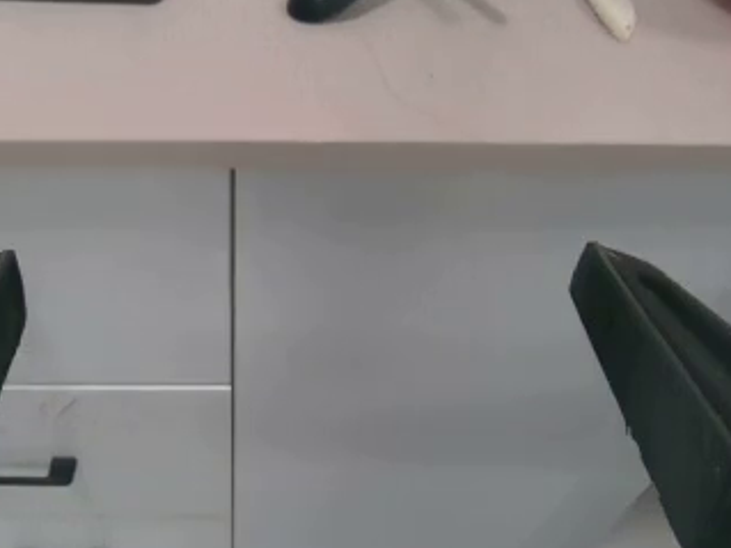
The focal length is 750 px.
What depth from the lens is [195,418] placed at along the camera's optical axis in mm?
564

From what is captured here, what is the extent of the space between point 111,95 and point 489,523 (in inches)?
23.57

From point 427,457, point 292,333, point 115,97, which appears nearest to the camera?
point 115,97

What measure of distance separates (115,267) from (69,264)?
0.088 ft

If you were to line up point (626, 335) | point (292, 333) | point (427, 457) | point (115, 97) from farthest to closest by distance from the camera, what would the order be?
point (427, 457) → point (292, 333) → point (115, 97) → point (626, 335)

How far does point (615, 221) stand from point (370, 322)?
0.157m

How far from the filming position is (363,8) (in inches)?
18.20

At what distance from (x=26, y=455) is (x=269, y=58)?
1.275 feet

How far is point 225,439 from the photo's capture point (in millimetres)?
590

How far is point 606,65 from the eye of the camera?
0.454 m

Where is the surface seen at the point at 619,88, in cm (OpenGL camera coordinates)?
(13.5, 10.0, -43.8)

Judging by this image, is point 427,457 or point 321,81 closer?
point 321,81

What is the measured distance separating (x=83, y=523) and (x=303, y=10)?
20.67 inches

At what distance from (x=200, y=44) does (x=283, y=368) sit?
22.8 centimetres

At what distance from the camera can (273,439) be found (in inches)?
23.58

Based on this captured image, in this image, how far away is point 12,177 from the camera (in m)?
0.362

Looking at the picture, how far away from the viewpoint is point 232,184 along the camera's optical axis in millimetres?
392

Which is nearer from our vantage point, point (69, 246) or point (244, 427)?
point (69, 246)

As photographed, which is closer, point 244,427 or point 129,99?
point 129,99

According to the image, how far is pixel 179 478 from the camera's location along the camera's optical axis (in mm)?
633

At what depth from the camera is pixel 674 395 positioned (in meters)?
0.105

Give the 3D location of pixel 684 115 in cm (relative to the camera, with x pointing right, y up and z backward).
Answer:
(16.3, 8.2, -42.7)

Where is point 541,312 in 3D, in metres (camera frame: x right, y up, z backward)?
(0.112, -0.027, -0.518)
